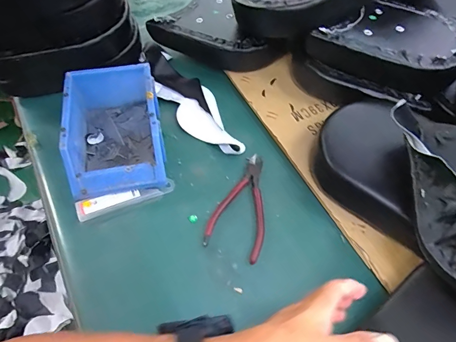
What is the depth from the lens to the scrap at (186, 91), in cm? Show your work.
Edge pixels: (148, 41), (234, 155)
Real size parallel to the image plane ≈ 22.9 cm
Size in the image = √((234 - 148)² + (155 - 41)²) = 143 px
Focal length ≈ 350 px
Depth = focal length · real size / size in the image = 350 · 22.9 / 143 = 56.0 cm
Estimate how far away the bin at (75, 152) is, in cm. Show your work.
Edge pixels: (99, 68), (118, 192)
Real size parallel to the image plane ≈ 17.5 cm
Size in the image = √((118 - 99)² + (192 - 68)²) = 125 px
Depth = focal length · real size / size in the image = 350 · 17.5 / 125 = 49.0 cm
